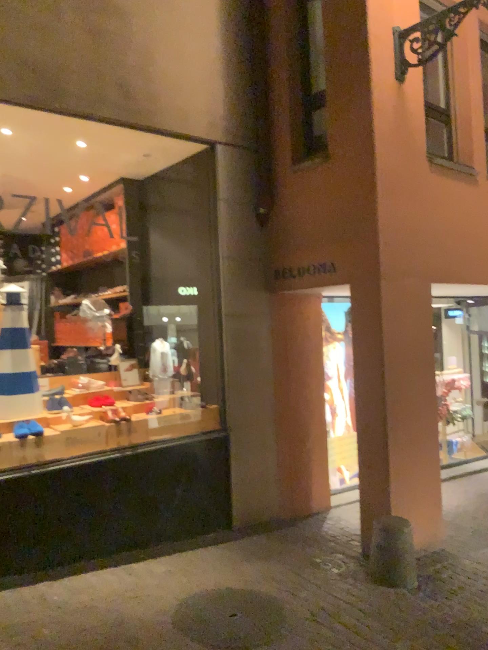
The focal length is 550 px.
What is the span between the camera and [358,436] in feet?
13.9

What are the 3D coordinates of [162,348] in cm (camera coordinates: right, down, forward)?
(-73, 27, 498)

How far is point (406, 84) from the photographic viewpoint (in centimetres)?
449

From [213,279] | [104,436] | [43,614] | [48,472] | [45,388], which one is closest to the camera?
[43,614]

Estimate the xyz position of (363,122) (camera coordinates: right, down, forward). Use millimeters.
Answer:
(914, -1487, 4148)

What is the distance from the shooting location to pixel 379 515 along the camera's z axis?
4.20m

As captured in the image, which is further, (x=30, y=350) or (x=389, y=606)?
(x=30, y=350)

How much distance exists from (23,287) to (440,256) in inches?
132

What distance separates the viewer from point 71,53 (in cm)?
394

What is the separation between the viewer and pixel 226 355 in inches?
190

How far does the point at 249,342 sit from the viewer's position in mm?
4906

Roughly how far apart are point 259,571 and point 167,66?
393cm

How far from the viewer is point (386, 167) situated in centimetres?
442

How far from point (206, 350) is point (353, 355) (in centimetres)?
128

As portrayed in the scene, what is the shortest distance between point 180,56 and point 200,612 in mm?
4132

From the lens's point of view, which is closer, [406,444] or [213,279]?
[406,444]

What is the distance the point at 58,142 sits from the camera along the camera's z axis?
14.6 feet

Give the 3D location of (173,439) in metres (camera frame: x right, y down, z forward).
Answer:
(-0.57, 0.99, 4.47)

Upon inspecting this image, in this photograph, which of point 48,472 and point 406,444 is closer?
point 48,472

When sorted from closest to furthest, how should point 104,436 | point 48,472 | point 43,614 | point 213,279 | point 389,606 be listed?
point 43,614 < point 389,606 < point 48,472 < point 104,436 < point 213,279

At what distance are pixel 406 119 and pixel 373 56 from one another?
59 cm

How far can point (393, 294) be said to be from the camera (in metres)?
4.33

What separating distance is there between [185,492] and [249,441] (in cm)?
72
